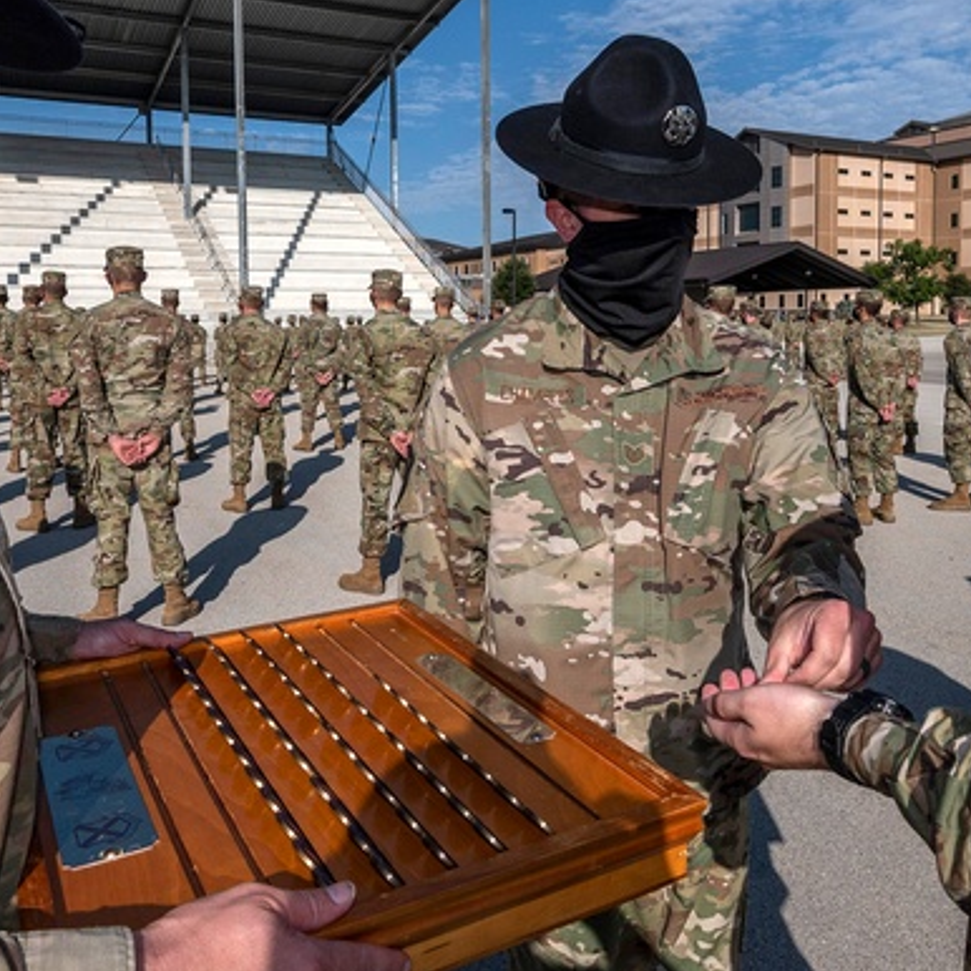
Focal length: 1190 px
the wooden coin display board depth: 28.4 inches
